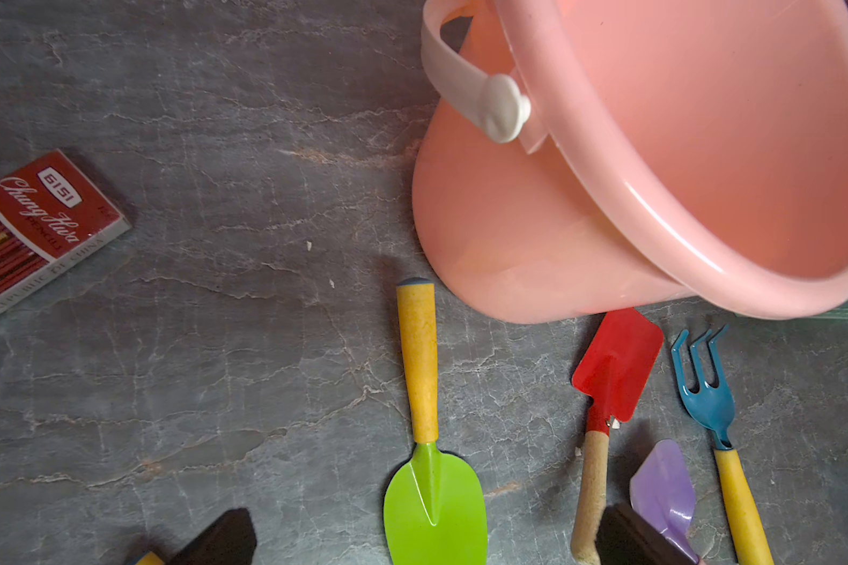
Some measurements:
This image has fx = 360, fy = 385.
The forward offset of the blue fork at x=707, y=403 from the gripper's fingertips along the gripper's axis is 22.2 cm.
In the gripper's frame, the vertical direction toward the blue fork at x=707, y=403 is down.
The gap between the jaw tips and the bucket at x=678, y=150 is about 25.2 cm.
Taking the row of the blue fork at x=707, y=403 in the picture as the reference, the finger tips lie below it.
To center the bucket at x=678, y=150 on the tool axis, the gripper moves 15.7 cm to the right and 7.4 cm up.
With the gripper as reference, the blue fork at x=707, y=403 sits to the right.
